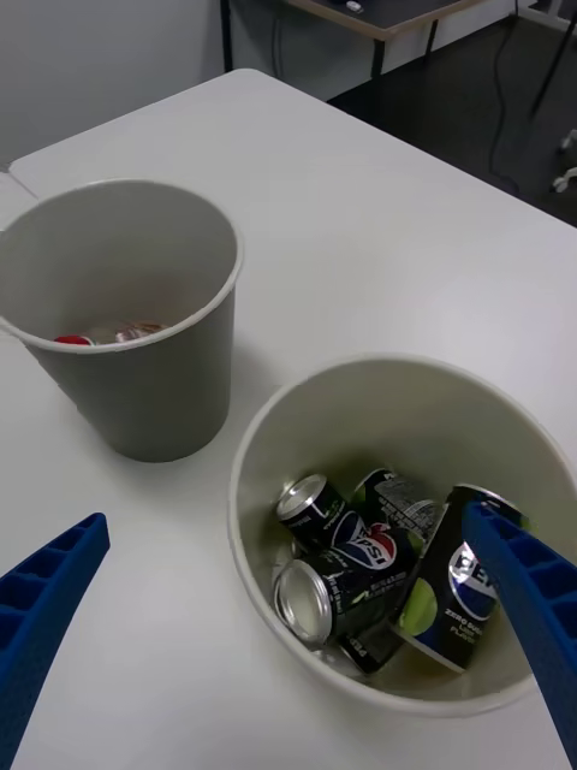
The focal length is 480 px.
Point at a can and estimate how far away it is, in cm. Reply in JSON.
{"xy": [313, 511], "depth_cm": 37.4}
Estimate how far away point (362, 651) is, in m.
0.318
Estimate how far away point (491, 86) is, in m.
3.064
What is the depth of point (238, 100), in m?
1.005
